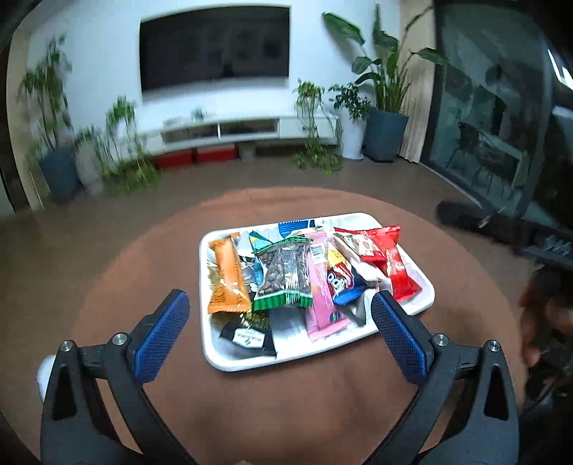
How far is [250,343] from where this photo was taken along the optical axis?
0.591 ft

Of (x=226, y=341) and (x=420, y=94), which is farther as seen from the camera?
(x=420, y=94)

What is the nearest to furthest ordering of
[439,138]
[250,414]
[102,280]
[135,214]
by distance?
[250,414]
[102,280]
[135,214]
[439,138]

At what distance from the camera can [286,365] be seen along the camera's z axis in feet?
0.632

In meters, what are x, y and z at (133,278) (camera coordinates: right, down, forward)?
(-0.213, 0.067, 0.264)

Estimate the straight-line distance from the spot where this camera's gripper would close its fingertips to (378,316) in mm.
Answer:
59

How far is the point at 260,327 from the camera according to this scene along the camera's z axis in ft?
0.629

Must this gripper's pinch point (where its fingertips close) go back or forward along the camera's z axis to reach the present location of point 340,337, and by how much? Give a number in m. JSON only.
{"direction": "forward", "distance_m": 0.069}

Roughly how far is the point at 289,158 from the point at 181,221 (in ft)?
6.757

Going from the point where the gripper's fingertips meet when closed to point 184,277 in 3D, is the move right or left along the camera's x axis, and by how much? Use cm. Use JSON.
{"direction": "left", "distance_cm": 13.1}

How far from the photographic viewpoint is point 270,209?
42.2 cm

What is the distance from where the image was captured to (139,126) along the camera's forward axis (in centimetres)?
163.4

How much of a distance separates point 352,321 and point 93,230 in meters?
1.996

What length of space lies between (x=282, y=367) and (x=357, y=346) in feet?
0.277

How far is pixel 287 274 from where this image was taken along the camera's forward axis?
214 millimetres

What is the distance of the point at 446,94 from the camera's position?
1.794 m

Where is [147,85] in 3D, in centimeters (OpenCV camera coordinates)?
(-120.0, -131.8, 138.7)

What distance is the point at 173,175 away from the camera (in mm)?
2038

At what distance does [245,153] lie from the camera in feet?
7.101

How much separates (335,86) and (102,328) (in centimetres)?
248.6

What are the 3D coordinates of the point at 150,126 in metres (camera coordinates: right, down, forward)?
(-1.258, -1.016, 1.687)

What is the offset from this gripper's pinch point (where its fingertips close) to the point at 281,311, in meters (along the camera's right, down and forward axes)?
(0.001, 0.054, 0.109)

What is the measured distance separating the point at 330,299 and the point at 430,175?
9.136 feet

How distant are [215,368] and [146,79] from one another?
2.217 m

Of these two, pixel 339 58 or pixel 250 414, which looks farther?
pixel 339 58

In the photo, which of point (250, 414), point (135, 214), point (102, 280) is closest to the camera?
point (250, 414)
